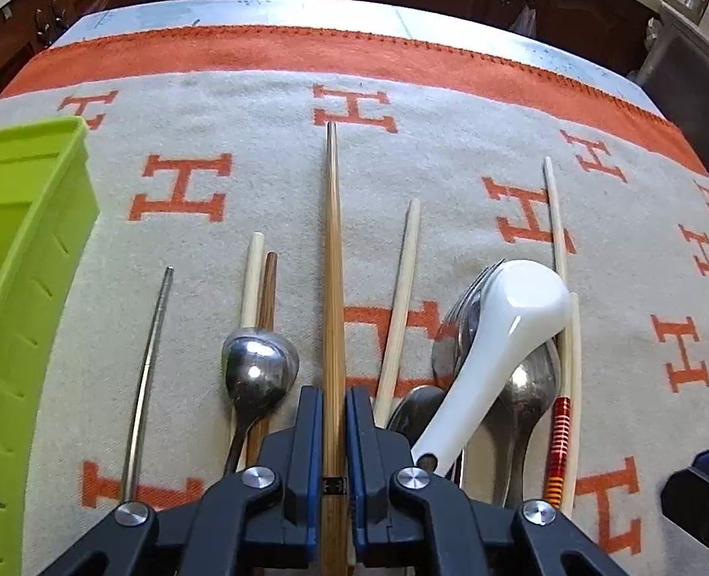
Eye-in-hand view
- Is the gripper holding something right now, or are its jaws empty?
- Its jaws are closed around a wooden chopstick.
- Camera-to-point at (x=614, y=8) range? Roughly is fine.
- about 25 inches
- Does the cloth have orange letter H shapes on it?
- Yes, it does.
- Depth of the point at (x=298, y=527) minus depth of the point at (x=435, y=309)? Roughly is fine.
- about -4 inches
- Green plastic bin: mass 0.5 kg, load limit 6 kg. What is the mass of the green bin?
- 0.5 kg
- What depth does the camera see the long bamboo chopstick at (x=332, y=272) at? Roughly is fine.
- about 6 inches
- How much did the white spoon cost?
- I can't tell the white spoon's price from a photo.
